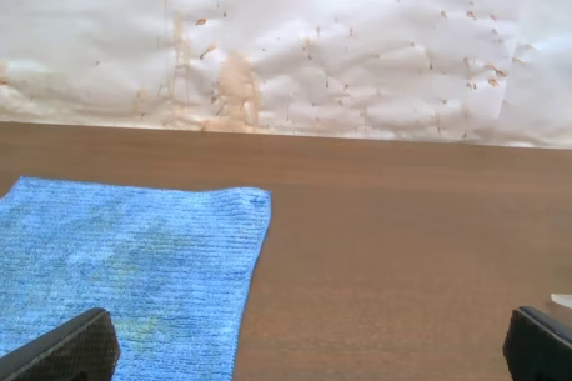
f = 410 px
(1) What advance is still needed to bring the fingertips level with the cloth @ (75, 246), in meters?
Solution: 0.228
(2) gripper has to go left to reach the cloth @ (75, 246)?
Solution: Yes.
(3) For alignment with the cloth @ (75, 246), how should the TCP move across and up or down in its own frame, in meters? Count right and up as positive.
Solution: -0.228, -0.148
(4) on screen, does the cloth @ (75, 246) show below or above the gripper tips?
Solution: Above.
